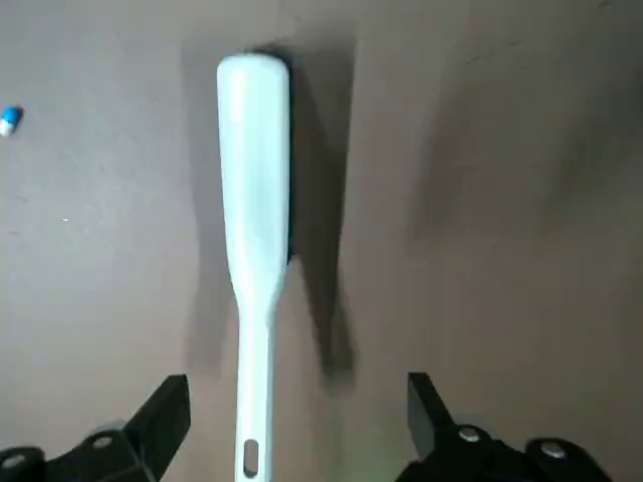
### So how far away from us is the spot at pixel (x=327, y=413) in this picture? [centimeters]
34.9

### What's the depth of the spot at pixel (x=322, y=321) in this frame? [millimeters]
316

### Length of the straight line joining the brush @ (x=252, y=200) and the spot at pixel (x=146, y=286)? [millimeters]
142

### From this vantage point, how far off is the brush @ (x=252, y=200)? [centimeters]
22.8

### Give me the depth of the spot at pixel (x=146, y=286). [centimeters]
31.0

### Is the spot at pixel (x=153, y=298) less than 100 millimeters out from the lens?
No.

